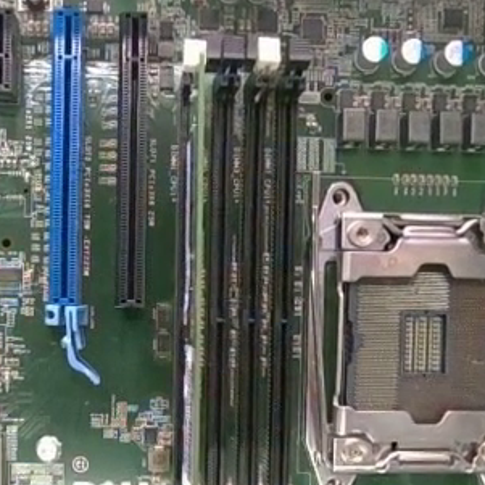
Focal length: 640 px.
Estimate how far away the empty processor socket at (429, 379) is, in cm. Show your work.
Real span ≈ 8.4 cm
Edges: (429, 213), (429, 472)
Apparent span = 472 - 213 = 259 px
Distance from the camera = focal length × real span / apparent span = 640 × 8.4 / 259 = 20.8 cm
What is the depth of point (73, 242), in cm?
19.4
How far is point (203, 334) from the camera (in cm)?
20.3
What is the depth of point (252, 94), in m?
0.198
